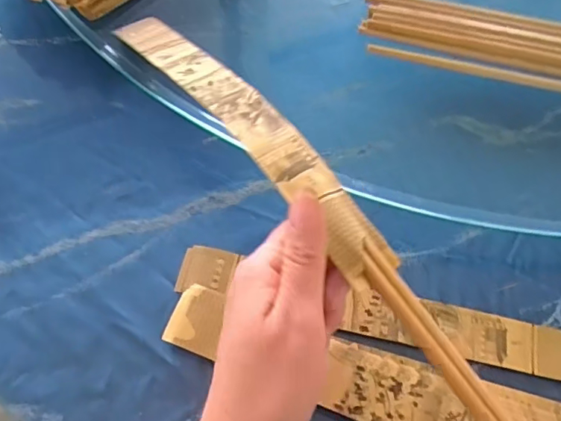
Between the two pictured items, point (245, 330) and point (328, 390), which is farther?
point (328, 390)

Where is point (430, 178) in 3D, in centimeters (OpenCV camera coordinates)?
(10.8, -2.3, 37.3)

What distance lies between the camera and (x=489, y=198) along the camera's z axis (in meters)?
0.368

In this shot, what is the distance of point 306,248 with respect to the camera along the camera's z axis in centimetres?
22.5

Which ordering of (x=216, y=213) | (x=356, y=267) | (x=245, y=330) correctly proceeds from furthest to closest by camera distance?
(x=216, y=213), (x=356, y=267), (x=245, y=330)

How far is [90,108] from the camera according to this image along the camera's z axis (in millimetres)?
382

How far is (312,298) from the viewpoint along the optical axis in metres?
0.220

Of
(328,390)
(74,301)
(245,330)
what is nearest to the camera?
(245,330)

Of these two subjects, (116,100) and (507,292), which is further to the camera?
(116,100)

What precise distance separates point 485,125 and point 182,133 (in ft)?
0.750

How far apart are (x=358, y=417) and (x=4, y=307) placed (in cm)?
21.9

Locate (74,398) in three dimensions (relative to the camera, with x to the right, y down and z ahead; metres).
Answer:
(-0.116, 0.106, 0.293)

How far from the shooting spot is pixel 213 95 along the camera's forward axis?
0.956ft

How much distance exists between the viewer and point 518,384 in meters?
0.313

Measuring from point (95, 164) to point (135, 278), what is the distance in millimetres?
91

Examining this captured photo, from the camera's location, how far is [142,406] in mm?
295

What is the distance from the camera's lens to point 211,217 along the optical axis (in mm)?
352

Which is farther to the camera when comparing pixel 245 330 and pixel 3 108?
pixel 3 108

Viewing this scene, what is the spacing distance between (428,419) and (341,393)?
0.162 feet

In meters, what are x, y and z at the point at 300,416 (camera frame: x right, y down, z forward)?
(0.008, 0.084, 0.211)

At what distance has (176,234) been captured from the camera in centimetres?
34.3

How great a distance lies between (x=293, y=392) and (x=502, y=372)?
0.552ft

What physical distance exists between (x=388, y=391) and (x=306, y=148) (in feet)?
0.467
